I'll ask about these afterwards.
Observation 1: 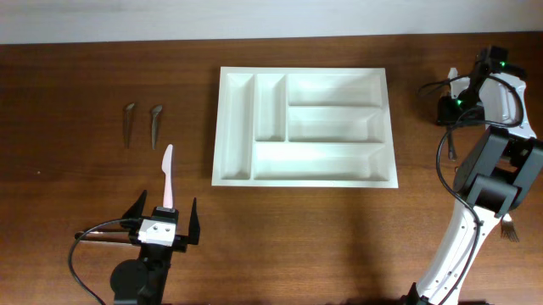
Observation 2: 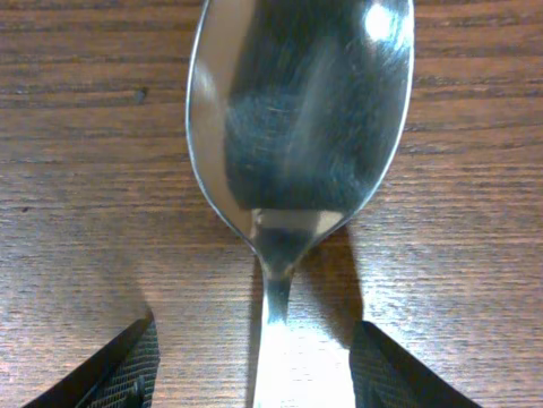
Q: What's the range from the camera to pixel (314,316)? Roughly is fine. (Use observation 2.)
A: Estimated at 98 millimeters.
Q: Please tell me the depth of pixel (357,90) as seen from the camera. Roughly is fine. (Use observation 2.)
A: Approximately 75 millimeters.
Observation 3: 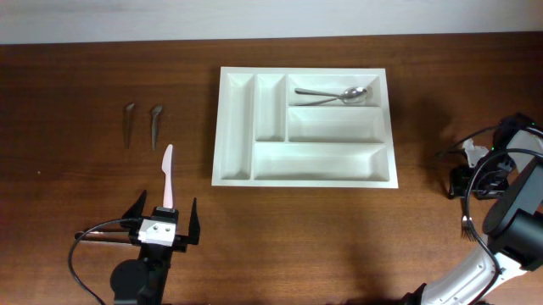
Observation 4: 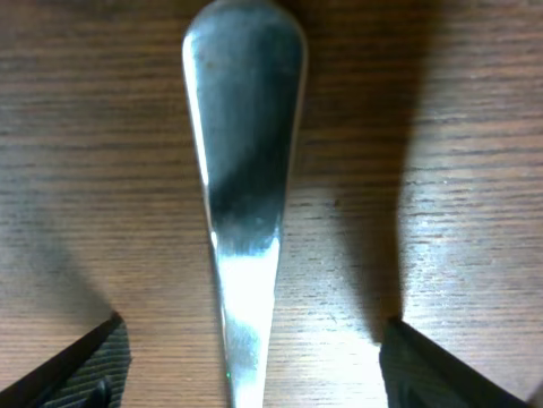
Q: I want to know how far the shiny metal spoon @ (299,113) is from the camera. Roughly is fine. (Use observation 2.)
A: 75 millimeters.
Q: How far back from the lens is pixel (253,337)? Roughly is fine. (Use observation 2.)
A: Looks like 99 millimeters.
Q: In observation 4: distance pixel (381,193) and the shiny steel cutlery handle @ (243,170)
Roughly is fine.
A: roughly 28 millimeters
